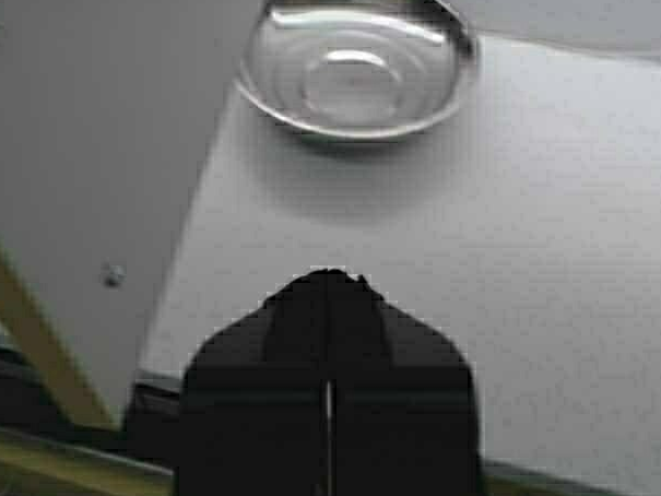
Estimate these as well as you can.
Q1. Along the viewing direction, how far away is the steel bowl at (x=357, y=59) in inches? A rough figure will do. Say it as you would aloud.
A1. thirty-seven inches

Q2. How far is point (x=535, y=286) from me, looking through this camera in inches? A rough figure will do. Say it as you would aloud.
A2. thirty inches

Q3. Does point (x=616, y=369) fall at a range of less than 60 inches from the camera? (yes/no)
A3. yes

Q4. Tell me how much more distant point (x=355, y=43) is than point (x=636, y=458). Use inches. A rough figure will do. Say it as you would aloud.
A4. twelve inches

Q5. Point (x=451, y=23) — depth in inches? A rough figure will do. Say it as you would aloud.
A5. thirty-seven inches

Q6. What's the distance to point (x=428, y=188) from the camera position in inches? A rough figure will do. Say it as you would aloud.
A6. thirty-three inches

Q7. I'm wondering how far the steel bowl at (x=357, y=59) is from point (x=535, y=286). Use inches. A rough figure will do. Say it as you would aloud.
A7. fifteen inches

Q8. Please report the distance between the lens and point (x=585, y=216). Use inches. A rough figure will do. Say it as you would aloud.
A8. thirty-two inches

